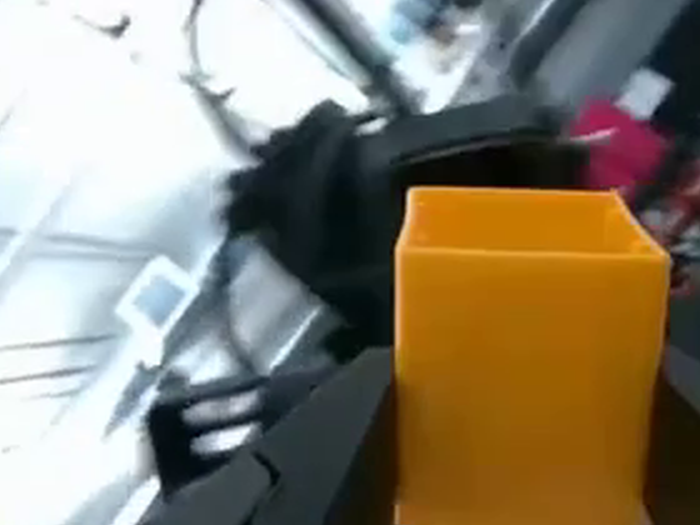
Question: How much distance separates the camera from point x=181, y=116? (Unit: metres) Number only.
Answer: 3.66

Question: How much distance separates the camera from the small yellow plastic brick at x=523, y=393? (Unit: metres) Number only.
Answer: 0.10

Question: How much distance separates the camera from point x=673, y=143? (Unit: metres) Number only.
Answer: 2.18

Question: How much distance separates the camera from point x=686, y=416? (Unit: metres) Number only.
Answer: 0.08

